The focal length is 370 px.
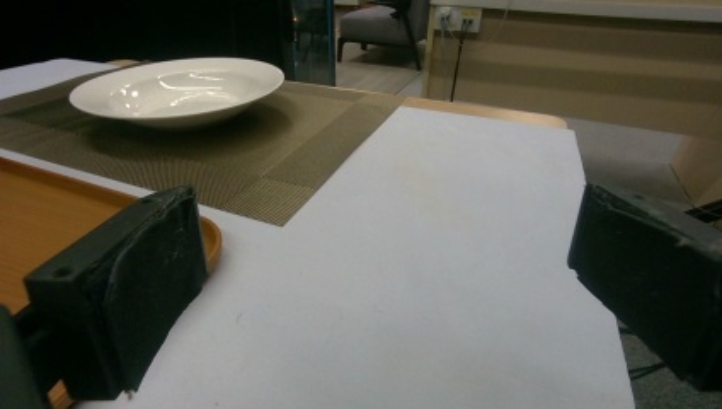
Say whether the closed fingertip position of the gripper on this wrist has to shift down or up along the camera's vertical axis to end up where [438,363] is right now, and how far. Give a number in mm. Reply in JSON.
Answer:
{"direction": "down", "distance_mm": 64}

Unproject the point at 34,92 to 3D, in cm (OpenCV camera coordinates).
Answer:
(-42.4, -14.5, 47.9)

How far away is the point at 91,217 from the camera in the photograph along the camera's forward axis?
0.249 meters

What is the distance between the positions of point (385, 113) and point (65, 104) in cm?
38.6

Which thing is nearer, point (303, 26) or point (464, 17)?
point (464, 17)

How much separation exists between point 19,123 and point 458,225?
0.465 metres

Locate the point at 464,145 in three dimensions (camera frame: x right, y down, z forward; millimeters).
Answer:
(100, -56, 357)

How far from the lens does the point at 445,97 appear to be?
58.81 inches

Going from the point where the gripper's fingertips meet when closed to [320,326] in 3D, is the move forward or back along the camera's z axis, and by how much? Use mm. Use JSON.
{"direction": "forward", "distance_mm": 68}

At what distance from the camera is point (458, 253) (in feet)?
0.741

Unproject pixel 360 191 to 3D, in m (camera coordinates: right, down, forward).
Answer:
(0.000, -0.010, 0.285)

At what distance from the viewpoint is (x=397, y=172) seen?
311mm

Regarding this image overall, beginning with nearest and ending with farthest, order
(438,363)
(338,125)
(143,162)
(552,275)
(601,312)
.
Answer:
(438,363) → (601,312) → (552,275) → (143,162) → (338,125)

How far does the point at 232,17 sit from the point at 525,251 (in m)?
1.487

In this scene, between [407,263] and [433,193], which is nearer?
[407,263]

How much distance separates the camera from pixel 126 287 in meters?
0.062

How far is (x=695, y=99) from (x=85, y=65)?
5.585 ft

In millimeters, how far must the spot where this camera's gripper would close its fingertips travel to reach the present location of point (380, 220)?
142

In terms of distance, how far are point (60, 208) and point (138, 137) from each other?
0.133 m

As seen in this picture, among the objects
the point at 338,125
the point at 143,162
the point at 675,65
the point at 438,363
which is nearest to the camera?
the point at 438,363

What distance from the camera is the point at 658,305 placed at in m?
0.063

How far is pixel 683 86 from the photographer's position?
122.9 cm

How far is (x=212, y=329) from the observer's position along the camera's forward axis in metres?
0.179

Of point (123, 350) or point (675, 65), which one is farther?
point (675, 65)

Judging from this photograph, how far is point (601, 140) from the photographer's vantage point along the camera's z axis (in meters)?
2.031

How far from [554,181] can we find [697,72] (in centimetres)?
136.6

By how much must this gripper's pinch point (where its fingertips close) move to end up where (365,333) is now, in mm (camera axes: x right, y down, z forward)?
(-6, 55, 65)
